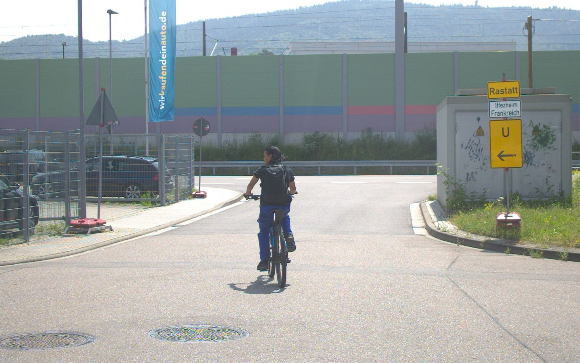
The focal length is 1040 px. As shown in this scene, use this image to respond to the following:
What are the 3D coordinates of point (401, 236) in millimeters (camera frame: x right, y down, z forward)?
(2200, 1124, 20177)

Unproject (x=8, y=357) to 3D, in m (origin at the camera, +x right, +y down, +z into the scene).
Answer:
(-2.10, 1.34, 7.77)

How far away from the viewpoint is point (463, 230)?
20.0 meters

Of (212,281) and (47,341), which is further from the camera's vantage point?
(212,281)

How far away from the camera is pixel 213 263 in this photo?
1489cm

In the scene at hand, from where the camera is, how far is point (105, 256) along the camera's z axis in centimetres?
1618

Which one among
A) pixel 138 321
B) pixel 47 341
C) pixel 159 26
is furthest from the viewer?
pixel 159 26

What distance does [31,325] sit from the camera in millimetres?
9162

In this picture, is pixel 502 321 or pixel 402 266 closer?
pixel 502 321

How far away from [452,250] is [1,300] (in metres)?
8.66

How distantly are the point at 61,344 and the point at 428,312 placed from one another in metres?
3.65

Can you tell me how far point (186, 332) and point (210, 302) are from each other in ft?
5.14

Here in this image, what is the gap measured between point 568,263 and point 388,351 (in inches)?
315

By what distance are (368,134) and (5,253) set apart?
4491cm

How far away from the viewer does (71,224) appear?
69.5 feet

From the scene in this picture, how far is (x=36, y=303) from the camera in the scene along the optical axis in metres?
10.6

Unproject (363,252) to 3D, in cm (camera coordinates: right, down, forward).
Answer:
(121, 118, 1658)

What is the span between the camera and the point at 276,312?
32.6 ft

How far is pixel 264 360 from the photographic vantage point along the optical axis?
7.62m

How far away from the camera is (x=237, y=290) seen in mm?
11616

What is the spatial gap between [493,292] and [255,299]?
2934mm

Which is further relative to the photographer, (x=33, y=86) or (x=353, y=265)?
(x=33, y=86)

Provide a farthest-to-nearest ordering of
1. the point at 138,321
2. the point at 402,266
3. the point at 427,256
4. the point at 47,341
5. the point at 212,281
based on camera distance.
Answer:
the point at 427,256 > the point at 402,266 > the point at 212,281 > the point at 138,321 > the point at 47,341
